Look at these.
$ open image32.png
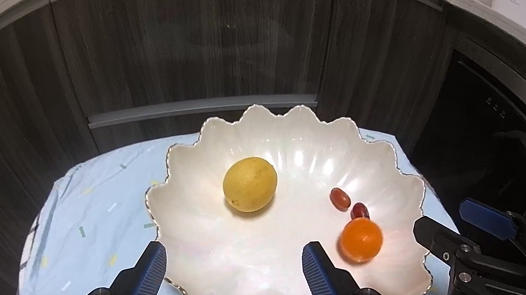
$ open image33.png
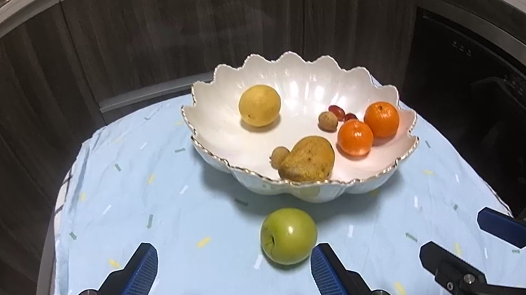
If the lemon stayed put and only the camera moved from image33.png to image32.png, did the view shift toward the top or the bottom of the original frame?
the top
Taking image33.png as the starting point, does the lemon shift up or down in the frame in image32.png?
down
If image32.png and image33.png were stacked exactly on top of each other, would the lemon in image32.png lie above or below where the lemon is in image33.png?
below
